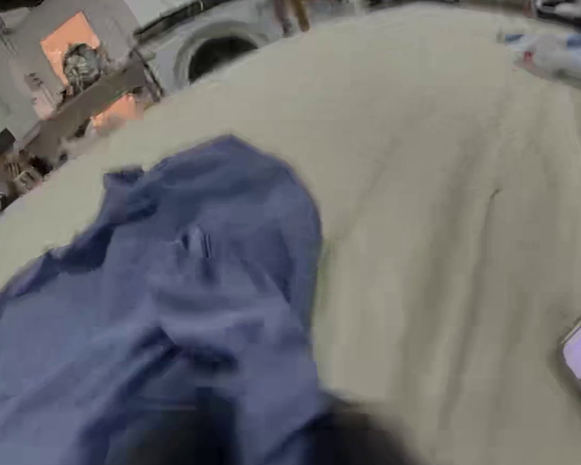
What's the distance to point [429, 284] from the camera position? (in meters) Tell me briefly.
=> Approximately 0.132 m.
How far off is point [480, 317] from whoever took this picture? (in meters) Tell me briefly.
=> 0.112 m from the camera.
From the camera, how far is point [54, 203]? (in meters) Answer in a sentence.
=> That's 0.494 m.
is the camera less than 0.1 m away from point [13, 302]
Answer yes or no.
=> No.
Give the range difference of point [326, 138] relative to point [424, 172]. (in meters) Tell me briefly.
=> 0.071 m more distance.
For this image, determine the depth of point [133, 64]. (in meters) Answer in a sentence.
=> Point [133, 64] sits about 1.159 m away.
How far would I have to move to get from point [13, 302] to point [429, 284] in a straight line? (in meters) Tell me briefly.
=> About 0.410 m.
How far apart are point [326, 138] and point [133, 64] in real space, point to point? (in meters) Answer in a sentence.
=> My estimate is 1.367 m.
